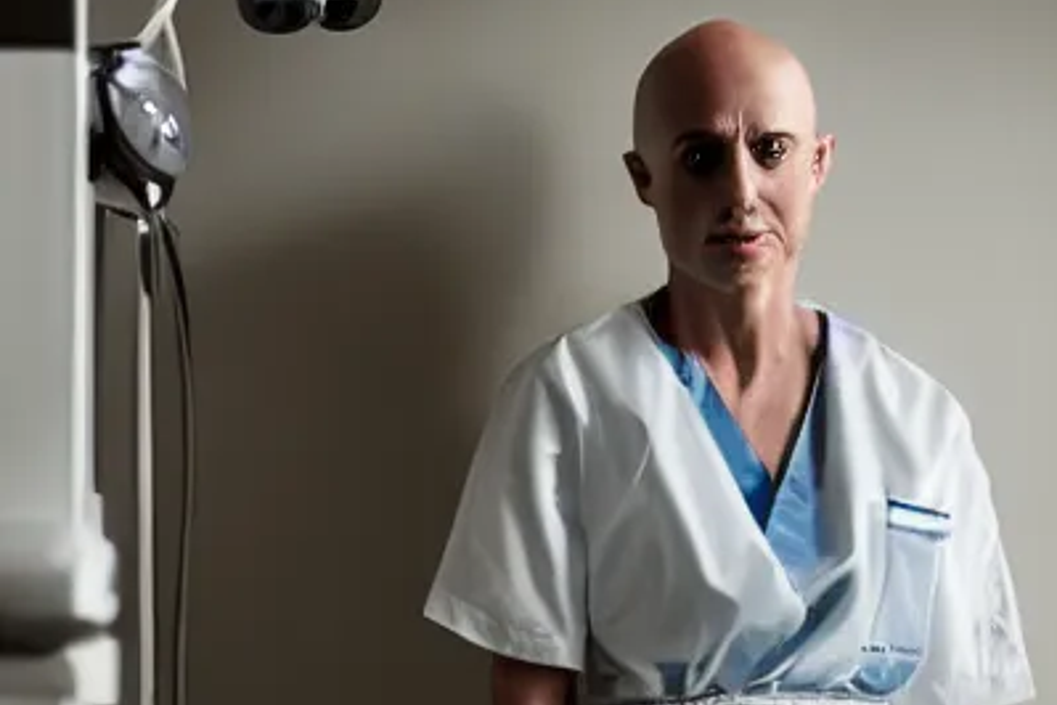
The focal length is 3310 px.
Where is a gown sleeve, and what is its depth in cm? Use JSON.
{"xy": [520, 528], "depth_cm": 296.3}
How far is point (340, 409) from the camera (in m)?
3.27
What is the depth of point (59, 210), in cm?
163.1
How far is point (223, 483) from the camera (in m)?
3.27
